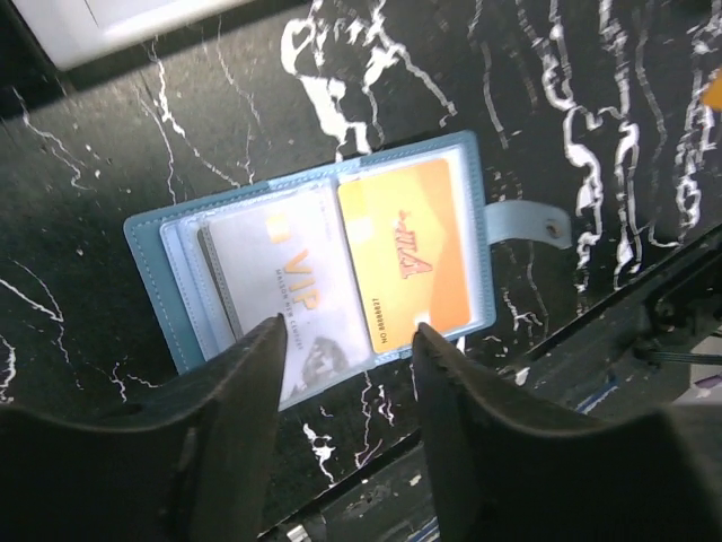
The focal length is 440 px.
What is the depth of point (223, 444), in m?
0.079
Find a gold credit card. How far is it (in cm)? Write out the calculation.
Pixel: (399, 211)
Edges: (354, 268), (461, 244)
Span in the image = sqrt((461 - 354)^2 + (268 - 244)^2) = 110 px
Physical span ≈ 5.5 cm
Depth = focal length * physical span / span in the image = 440 * 5.5 / 110 = 22.0 cm
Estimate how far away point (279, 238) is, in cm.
18.7
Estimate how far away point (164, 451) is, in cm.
5.5
